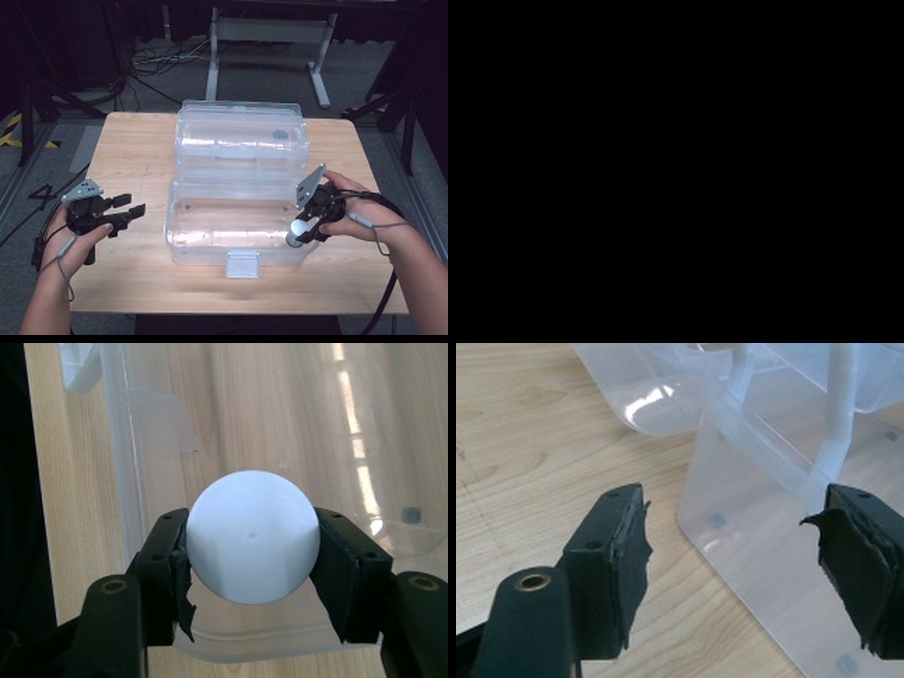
need distance the spot at (485,579) to the spot at (617,675)
(in inches)

3.4

need distance the spot at (633,500) to the spot at (789,636)
(in inches)

6.2

need distance the spot at (492,375) to the spot at (599,431)
(in inches)

4.0

